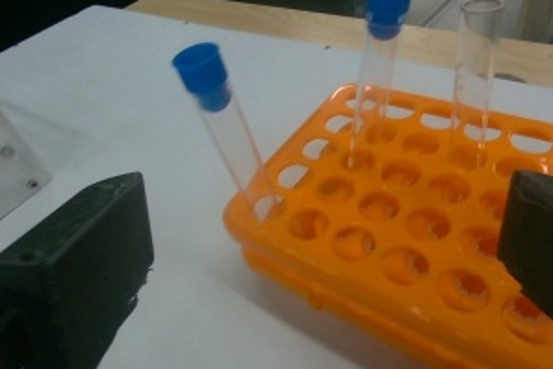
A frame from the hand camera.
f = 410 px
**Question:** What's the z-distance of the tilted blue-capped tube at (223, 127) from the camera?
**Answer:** Approx. 15.0cm

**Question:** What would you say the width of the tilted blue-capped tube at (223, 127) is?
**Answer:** Approx. 1.5cm

